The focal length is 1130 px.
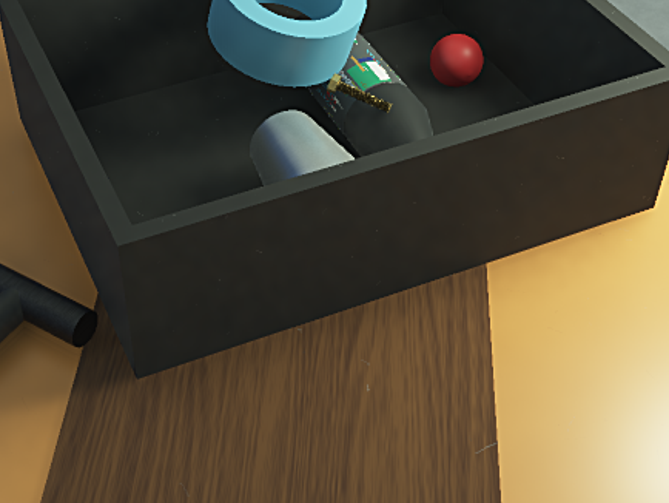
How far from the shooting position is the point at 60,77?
0.891 m

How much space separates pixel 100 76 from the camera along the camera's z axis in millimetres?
908

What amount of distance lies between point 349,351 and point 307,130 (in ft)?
0.531

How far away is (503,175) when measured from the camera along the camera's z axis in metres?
0.754

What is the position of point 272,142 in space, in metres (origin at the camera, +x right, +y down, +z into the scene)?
(-0.044, -0.077, 0.801)

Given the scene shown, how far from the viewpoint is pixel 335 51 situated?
0.830 metres

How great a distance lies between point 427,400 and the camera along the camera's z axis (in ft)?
2.366

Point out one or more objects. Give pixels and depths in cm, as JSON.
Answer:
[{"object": "bolt", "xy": [356, 93], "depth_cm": 83.0}, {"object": "ball", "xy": [457, 60], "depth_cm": 92.2}]

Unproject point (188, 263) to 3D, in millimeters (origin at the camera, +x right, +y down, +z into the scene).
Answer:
(-87, 7, 675)

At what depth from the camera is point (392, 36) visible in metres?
1.004

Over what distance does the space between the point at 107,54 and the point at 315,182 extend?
0.973 ft

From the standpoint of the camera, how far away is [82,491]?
0.662 metres

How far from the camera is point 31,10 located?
2.755 ft
